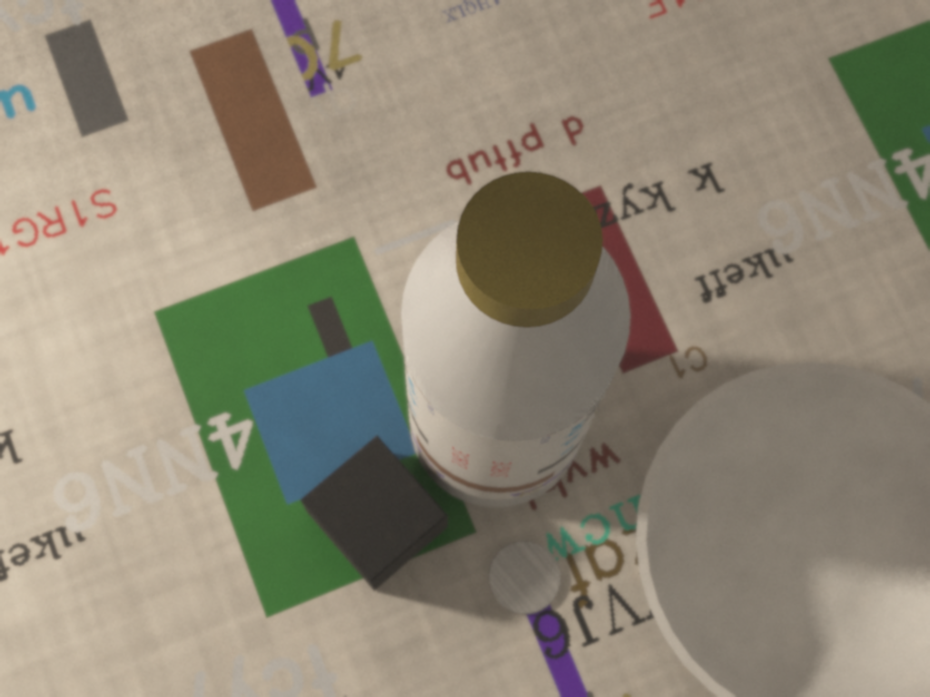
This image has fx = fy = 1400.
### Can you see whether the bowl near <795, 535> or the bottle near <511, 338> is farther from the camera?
The bowl

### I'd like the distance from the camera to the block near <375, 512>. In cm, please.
41.5 cm

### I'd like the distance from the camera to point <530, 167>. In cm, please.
47.4 cm

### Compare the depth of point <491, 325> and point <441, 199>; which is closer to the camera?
Point <491, 325>

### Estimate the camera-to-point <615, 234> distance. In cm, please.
46.8 cm

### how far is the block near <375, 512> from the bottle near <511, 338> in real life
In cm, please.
12.8 cm

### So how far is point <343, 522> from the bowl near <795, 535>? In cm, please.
14.1 cm

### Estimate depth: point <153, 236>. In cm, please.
46.4 cm

